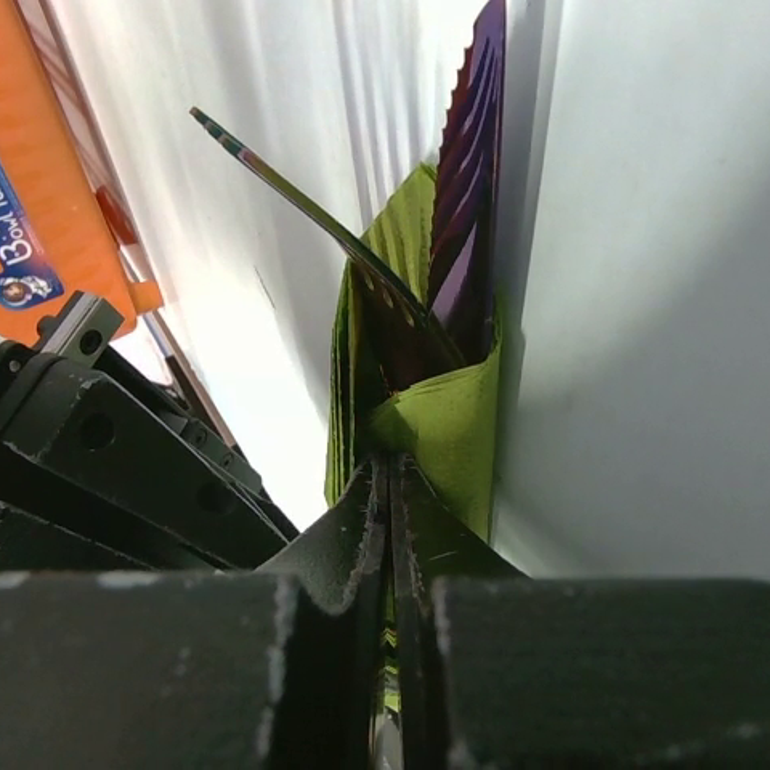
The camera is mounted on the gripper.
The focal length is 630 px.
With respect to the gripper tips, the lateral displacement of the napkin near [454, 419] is 1.1 cm to the right.
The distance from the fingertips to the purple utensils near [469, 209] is 7.6 cm.
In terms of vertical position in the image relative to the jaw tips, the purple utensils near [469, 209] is further up.
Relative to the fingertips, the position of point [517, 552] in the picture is lower.
